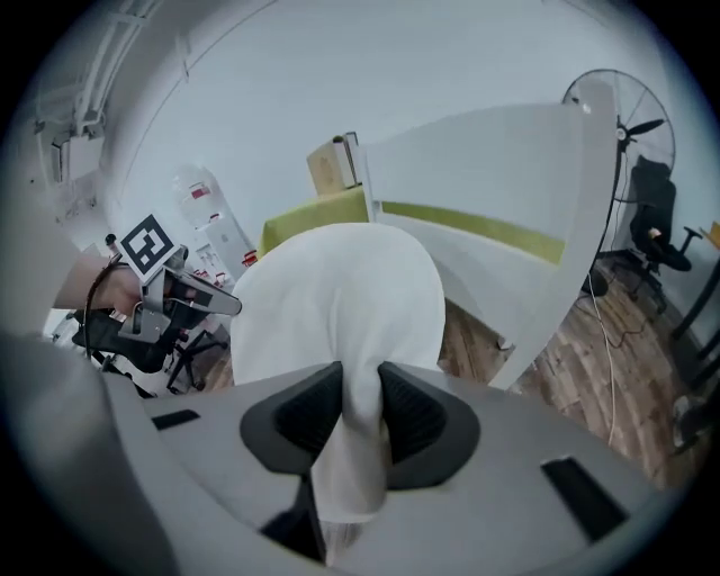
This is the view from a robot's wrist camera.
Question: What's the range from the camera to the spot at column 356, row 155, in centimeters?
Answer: It's about 46.5 cm away.

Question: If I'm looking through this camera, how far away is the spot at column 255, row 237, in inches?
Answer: Roughly 50.1 in.

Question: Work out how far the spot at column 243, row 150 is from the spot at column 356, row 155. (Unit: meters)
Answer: Close to 1.007 m.

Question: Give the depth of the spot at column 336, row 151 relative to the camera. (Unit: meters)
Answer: The spot at column 336, row 151 sits about 0.428 m away.

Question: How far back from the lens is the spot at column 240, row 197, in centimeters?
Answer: The camera is 106.0 cm from the spot at column 240, row 197.

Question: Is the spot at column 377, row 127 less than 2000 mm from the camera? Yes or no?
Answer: yes

